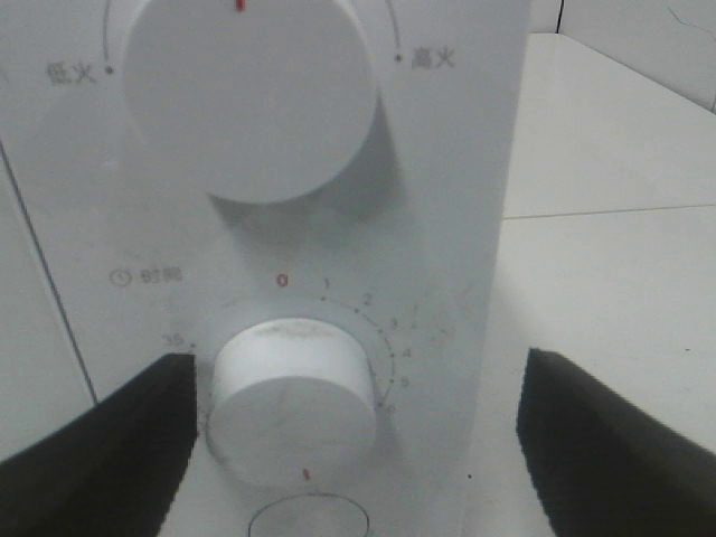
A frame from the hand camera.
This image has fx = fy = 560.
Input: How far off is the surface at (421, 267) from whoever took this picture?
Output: About 12.2 centimetres.
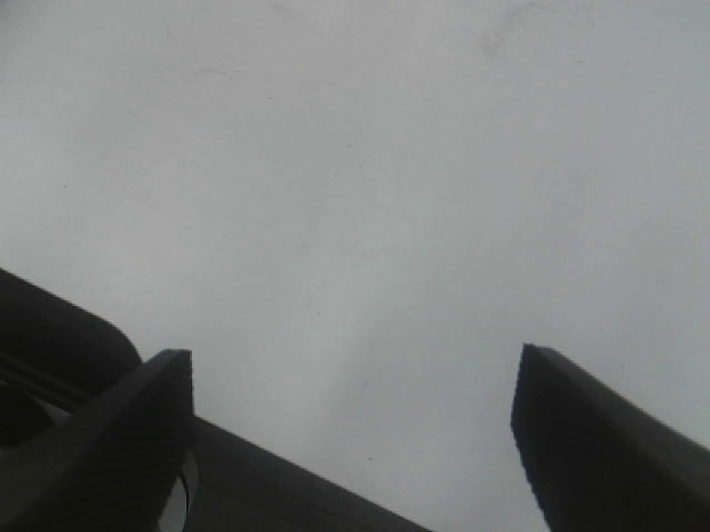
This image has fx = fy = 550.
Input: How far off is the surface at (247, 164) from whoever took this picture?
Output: About 35.5 centimetres.
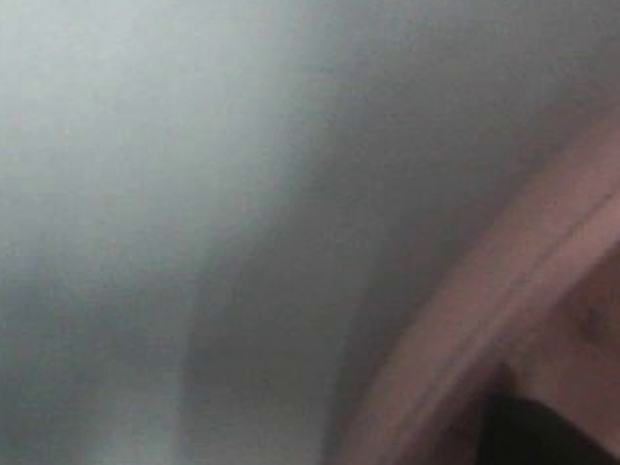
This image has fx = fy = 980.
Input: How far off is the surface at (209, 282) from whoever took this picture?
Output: About 11.6 centimetres.
